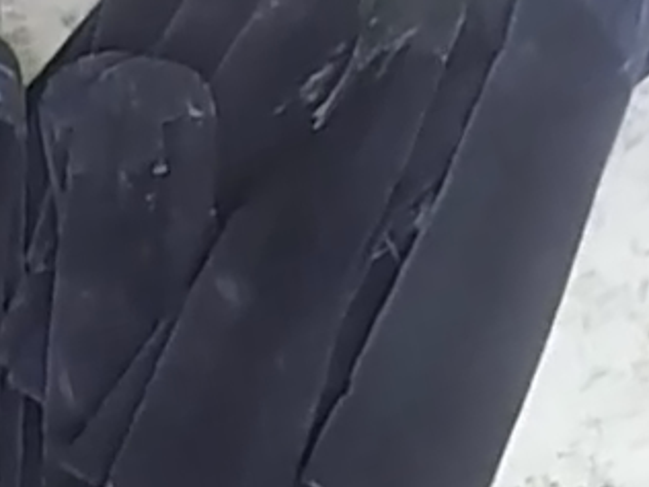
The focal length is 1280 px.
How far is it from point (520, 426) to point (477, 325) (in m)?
0.025

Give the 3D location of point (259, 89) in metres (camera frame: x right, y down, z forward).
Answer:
(-0.017, -0.040, 0.330)

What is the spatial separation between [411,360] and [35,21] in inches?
6.20

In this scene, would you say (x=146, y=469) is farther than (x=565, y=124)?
No

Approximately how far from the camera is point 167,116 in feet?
1.037

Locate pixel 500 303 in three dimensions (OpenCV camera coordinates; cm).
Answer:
(4.0, 1.3, 29.2)

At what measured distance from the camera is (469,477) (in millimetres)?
267

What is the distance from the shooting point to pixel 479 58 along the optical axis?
32.1 cm

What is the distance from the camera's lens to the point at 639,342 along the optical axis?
0.956 feet

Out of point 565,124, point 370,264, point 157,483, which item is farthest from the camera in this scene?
point 565,124

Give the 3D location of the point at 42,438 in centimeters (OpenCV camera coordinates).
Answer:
(-5.9, 4.1, 26.7)

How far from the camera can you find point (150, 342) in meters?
0.276

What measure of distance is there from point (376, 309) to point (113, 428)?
2.45 inches

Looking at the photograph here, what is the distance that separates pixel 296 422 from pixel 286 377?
0.45 inches

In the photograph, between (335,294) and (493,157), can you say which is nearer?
(335,294)

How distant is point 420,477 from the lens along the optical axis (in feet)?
0.864

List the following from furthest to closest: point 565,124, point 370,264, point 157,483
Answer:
point 565,124 > point 370,264 > point 157,483

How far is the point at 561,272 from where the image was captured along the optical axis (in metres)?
0.302

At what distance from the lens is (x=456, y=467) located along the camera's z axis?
267 mm

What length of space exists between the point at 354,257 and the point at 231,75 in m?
0.073

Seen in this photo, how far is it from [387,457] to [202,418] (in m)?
0.039

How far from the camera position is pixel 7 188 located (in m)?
0.304
